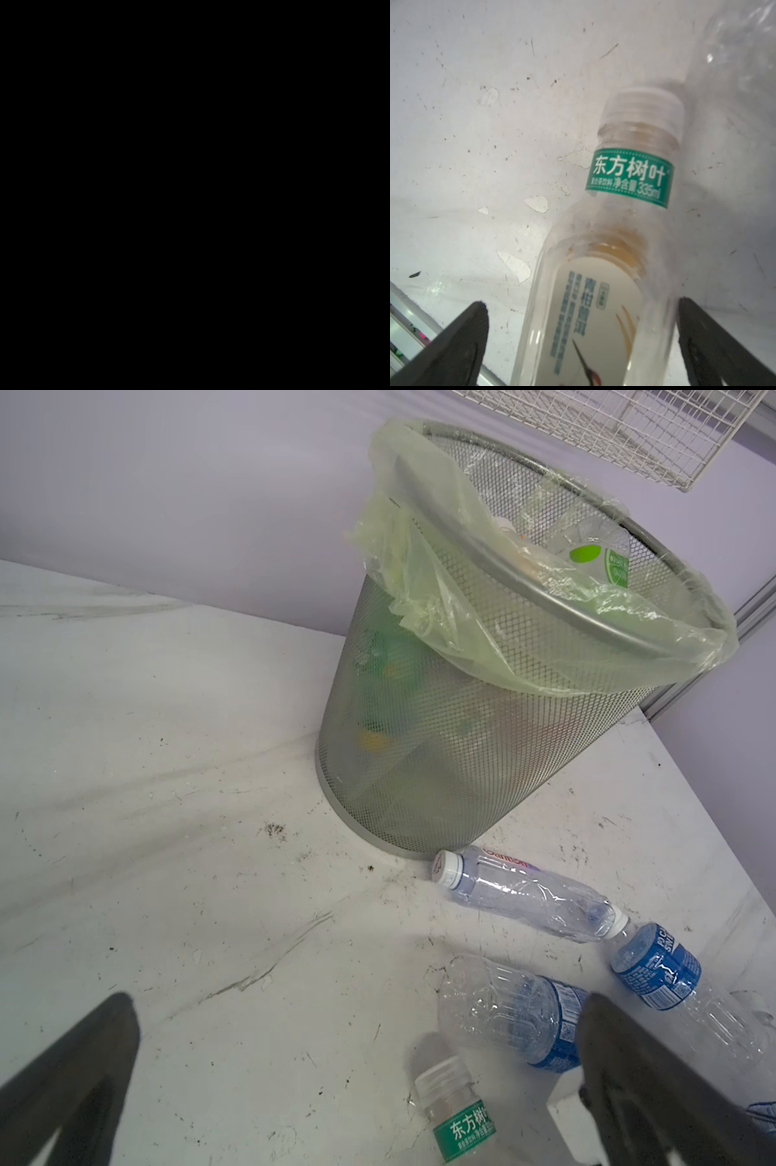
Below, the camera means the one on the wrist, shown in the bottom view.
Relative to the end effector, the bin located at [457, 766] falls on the right.
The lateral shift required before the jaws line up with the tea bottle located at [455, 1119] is 0.065 m to the right.
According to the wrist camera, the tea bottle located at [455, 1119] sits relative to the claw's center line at 0.241 m down.
